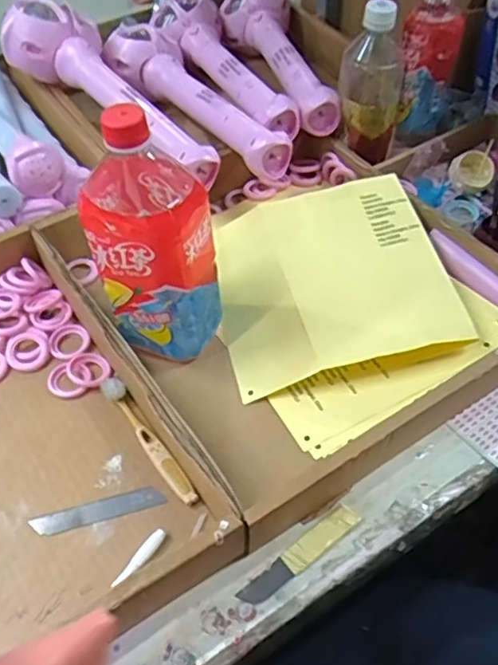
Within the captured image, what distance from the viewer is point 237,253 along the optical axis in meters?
0.597

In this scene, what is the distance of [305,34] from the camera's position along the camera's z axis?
88.6cm

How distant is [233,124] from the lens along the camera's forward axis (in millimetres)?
648

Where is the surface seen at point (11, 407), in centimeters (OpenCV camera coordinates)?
(-20.4, 6.4, 52.1)

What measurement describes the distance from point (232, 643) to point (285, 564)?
65 mm

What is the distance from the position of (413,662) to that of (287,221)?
1.344 feet

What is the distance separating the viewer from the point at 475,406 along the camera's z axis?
1.710 feet

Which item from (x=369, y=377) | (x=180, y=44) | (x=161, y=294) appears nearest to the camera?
(x=161, y=294)

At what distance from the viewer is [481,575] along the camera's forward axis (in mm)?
1089

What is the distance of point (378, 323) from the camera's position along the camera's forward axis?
536 millimetres

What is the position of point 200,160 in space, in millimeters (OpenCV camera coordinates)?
(-48, -170, 614)

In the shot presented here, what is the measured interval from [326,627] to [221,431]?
20.0 centimetres

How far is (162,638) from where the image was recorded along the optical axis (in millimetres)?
402

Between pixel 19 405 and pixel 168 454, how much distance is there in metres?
0.145

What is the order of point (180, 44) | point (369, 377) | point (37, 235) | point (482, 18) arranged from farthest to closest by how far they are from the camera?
point (180, 44), point (482, 18), point (37, 235), point (369, 377)

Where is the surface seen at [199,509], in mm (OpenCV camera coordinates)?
(-38, 135, 456)

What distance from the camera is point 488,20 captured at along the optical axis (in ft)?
2.212

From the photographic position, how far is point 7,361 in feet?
1.792

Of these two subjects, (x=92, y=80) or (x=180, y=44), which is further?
(x=180, y=44)

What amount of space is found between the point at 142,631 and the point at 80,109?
1.930ft

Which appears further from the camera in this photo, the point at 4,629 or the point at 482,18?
the point at 482,18

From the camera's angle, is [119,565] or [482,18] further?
[482,18]

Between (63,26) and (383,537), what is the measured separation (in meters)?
0.644
